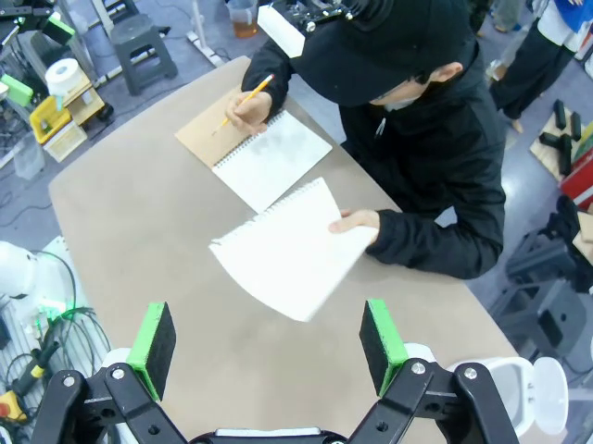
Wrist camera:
Measured from the camera, pixel [120, 163] is 671 mm away.
The depth of pixel [491, 43] exceeds that of pixel [204, 332] by 1550 mm.
Looking at pixel [309, 152] and pixel [477, 73], what sits nearer the lens is pixel [477, 73].
Going straight from pixel [477, 73] to pixel [309, 152] covers 361 mm.
The offset in depth of pixel [67, 114] relative to pixel [586, 258] is 495 mm.
The segment joining pixel [586, 258] and pixel [67, 114] has a length of 2642 mm.
The actual distance between pixel [491, 43] and pixel [204, 332] is close to 2876 mm.
